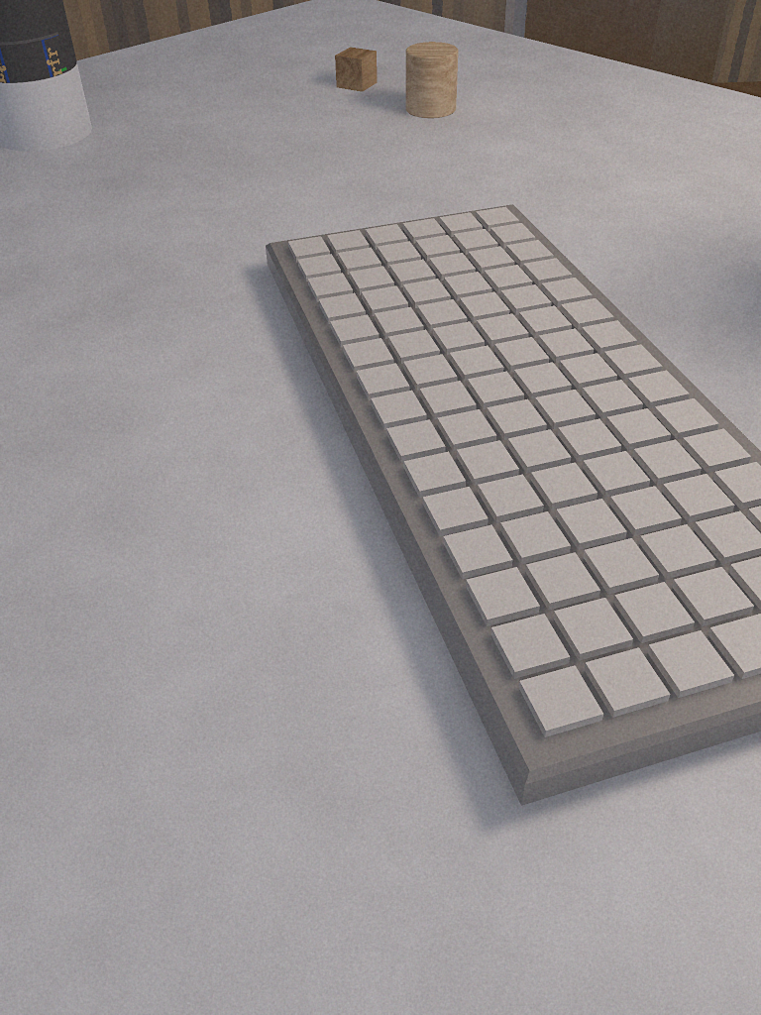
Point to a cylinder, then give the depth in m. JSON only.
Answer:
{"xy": [431, 79], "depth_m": 0.568}

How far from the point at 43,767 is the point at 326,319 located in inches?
8.38

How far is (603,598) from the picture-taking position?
0.839 ft

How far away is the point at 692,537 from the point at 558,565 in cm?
4.4

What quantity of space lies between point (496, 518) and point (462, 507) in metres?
0.011

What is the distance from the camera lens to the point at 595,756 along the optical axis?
8.76 inches

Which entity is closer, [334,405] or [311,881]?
[311,881]

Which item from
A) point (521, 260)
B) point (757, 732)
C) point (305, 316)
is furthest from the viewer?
point (521, 260)

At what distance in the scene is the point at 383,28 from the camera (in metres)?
0.739

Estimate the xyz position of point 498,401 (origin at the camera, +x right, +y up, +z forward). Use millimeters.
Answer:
(43, 39, 327)

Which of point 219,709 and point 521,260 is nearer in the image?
point 219,709

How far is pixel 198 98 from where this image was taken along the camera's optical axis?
2.038 feet

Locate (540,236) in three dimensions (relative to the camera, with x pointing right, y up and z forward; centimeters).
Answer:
(7.6, 12.9, 42.8)

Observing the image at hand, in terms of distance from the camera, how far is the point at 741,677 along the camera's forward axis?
23.8 centimetres

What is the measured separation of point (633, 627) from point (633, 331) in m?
0.159

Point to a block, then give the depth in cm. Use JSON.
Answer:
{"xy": [356, 68], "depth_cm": 61.7}

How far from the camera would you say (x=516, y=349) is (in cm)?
35.1

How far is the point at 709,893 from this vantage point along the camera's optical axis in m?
0.210

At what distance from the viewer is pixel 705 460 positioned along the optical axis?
30.0 cm
